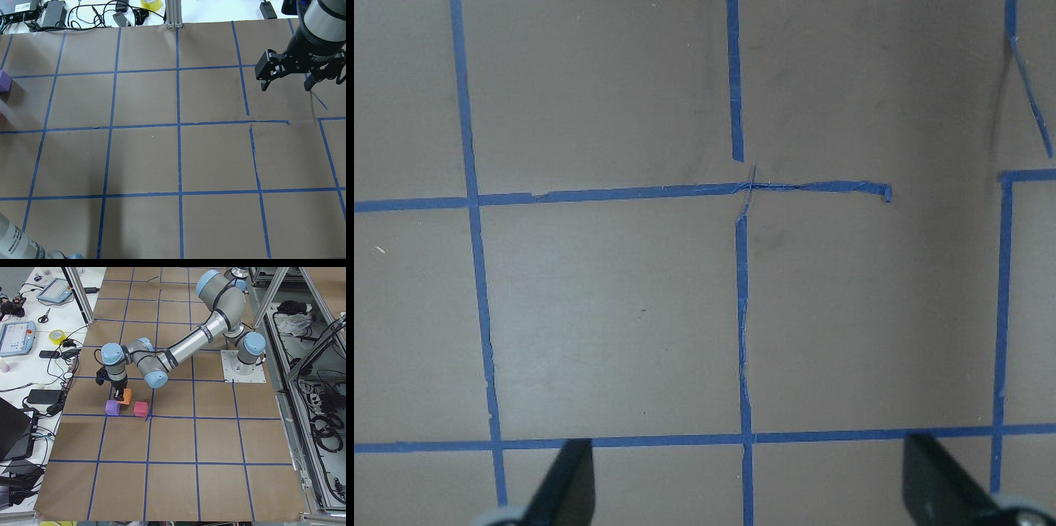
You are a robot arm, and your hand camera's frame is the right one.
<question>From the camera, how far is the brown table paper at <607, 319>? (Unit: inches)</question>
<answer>18.9 in</answer>
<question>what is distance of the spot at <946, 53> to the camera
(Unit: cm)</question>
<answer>43.7 cm</answer>
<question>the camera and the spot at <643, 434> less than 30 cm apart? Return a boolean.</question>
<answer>false</answer>
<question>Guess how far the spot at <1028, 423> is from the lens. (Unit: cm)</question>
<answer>48.2 cm</answer>
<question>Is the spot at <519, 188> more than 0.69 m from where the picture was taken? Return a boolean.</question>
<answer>false</answer>
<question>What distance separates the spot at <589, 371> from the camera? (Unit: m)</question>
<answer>0.488 m</answer>
